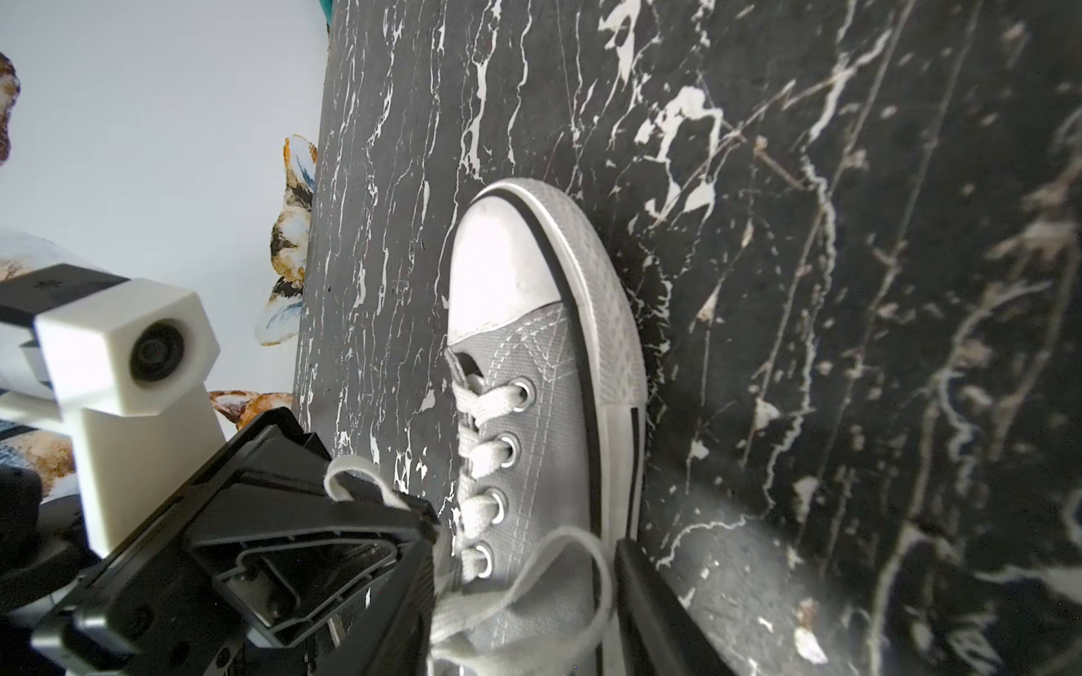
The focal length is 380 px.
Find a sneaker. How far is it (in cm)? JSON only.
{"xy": [542, 336], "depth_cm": 11.5}
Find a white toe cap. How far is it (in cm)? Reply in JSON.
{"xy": [501, 278], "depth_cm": 12.5}
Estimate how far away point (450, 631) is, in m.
0.07
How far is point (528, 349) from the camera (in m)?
0.12
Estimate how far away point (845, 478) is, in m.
0.09
